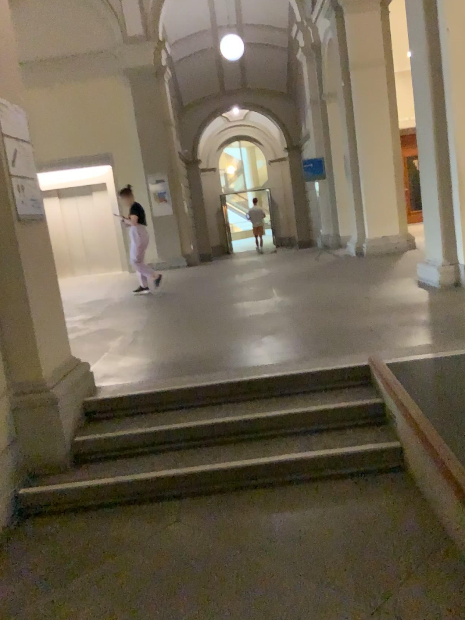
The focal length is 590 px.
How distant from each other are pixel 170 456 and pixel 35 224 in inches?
62.8

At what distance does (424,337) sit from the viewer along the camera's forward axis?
13.4 ft

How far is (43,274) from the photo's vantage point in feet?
11.9

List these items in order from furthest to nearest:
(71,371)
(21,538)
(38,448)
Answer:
(71,371) → (38,448) → (21,538)

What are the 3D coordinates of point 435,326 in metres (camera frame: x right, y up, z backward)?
(1.49, -0.12, -4.30)

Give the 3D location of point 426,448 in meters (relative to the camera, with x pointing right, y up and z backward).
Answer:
(0.85, -0.60, -2.56)

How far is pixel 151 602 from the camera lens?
2.29 m

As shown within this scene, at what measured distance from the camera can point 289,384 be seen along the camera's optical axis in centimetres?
374

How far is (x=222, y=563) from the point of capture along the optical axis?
248 cm

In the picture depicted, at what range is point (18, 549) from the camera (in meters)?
2.82

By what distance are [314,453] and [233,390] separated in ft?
2.47

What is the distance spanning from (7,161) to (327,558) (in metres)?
2.58

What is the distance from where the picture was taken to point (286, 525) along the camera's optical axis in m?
2.71

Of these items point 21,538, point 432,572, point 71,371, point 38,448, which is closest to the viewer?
point 432,572

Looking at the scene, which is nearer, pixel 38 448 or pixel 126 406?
pixel 38 448

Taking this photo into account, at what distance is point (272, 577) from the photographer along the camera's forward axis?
234cm

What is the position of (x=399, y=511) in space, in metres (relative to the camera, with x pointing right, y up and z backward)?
(0.76, -0.91, -2.67)

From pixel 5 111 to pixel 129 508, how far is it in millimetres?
2237

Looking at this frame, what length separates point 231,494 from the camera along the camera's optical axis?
3069 millimetres

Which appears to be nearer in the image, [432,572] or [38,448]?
[432,572]

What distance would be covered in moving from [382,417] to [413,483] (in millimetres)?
570

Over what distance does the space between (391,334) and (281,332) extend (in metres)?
0.94
